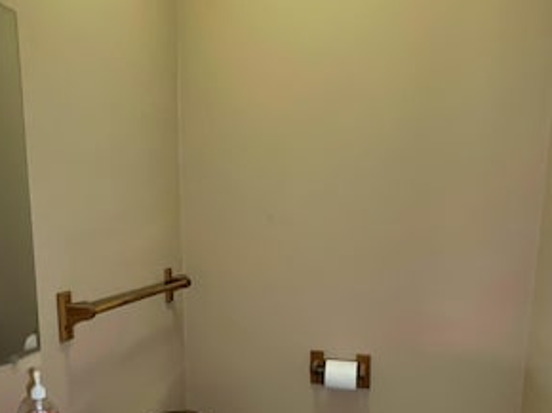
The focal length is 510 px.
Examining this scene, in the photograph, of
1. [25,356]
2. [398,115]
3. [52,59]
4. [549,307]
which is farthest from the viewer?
[398,115]

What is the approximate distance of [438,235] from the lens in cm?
183

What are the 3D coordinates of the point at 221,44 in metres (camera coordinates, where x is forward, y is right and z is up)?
(1.99, -0.21, 0.57)

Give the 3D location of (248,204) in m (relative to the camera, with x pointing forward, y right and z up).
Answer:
(1.96, -0.11, -0.01)

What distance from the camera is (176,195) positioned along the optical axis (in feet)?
6.46

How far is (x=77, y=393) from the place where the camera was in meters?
1.27

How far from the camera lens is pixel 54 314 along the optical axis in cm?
120

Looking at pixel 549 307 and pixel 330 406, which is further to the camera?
pixel 330 406

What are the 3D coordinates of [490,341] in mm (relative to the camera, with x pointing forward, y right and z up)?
(1789, 726, -479)

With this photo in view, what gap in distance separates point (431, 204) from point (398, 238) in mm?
153

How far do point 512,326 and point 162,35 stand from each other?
157 cm

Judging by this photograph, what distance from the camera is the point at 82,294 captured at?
1.32m

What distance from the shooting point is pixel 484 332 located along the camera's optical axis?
1.79 metres

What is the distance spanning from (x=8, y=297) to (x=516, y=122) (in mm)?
1603

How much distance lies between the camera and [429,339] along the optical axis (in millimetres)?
1820

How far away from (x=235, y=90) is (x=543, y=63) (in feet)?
3.25

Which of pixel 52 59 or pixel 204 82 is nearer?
pixel 52 59

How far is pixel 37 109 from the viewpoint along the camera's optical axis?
122cm

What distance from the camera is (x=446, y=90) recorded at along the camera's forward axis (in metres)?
1.85

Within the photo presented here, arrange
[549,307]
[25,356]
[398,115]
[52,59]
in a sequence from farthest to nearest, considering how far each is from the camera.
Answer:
1. [398,115]
2. [549,307]
3. [52,59]
4. [25,356]

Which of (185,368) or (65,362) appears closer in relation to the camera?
(65,362)

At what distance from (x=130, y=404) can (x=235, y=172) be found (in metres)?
0.93

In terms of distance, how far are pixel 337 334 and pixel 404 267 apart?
13.2 inches
